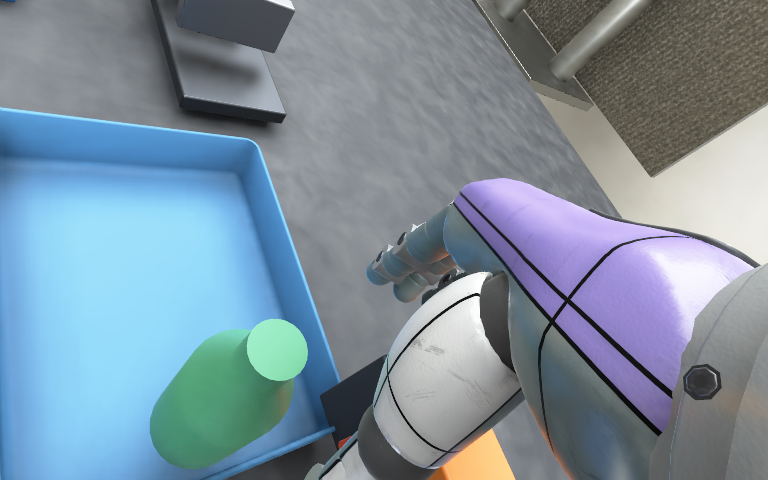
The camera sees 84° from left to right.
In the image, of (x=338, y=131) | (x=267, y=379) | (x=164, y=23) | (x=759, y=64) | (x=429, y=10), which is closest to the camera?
(x=267, y=379)

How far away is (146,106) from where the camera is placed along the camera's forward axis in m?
0.352

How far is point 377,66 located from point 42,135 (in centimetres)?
46.0

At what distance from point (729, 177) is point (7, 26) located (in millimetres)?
1788

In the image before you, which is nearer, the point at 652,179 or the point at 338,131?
the point at 338,131

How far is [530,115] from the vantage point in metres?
0.913

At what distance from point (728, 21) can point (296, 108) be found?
1.235m

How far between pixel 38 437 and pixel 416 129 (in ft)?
1.658

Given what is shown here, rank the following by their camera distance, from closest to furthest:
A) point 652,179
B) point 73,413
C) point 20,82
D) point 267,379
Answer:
1. point 267,379
2. point 73,413
3. point 20,82
4. point 652,179

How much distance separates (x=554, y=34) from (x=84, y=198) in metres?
1.534

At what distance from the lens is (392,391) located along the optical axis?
0.098 meters

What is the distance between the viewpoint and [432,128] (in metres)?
0.622

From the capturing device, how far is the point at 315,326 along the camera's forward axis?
279mm

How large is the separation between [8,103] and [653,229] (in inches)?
14.87

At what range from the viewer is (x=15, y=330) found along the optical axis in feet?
0.725

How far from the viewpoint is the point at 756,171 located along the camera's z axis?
1360 millimetres

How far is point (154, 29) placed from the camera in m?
0.405

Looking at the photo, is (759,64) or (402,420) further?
(759,64)

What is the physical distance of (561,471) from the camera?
0.400 metres

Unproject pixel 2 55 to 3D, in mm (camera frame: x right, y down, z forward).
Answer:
(-270, -130, 304)

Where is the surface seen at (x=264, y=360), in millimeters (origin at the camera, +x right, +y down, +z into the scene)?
(-40, 40, 142)

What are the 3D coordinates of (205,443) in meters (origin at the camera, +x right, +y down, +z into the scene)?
(-0.068, 0.077, 0.163)

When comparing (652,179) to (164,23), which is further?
(652,179)
